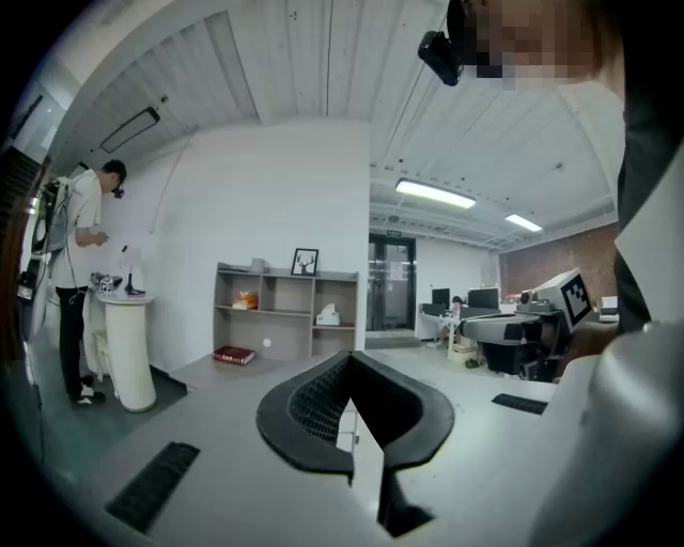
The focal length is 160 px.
Query: From the camera, how far is the point at 255,209?
Result: Roughly 41.7 inches.
Query: what depth is the point at 336,207 at
Result: I'd estimate 44.1 inches.
Query: Next, the distance between the point at 385,248 and the point at 345,231.
Result: ~114.5 inches
